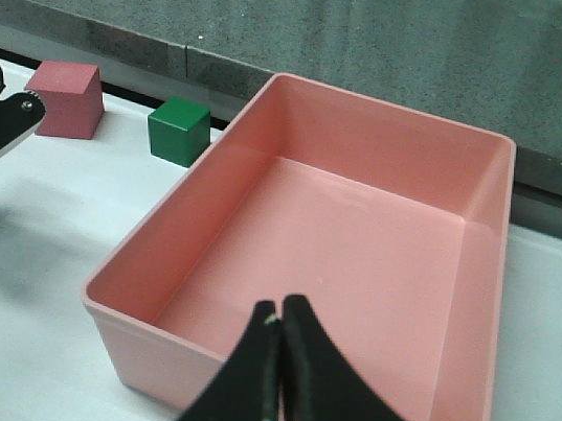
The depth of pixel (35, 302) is 0.413m.
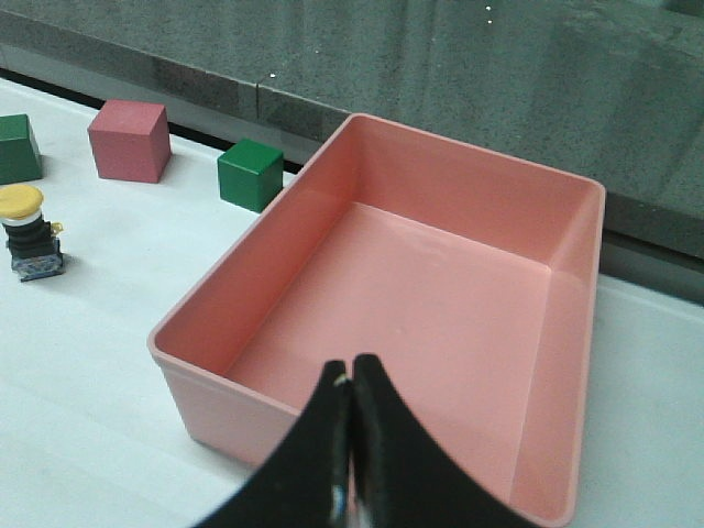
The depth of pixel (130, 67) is 0.600m.
